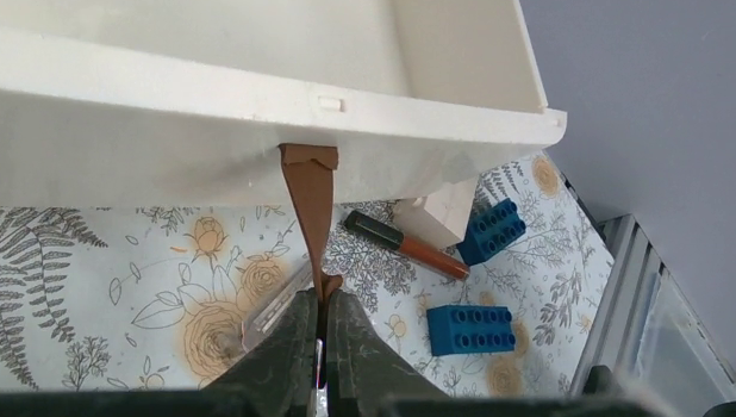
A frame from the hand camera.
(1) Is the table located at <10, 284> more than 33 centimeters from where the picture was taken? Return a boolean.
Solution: false
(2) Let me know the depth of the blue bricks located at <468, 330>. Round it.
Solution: 34 centimeters
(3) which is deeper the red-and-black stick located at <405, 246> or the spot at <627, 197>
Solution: the spot at <627, 197>
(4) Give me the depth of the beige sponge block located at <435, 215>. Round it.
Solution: 34 centimeters
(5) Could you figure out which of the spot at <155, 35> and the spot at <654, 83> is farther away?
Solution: the spot at <654, 83>
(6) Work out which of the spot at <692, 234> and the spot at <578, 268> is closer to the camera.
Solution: the spot at <578, 268>
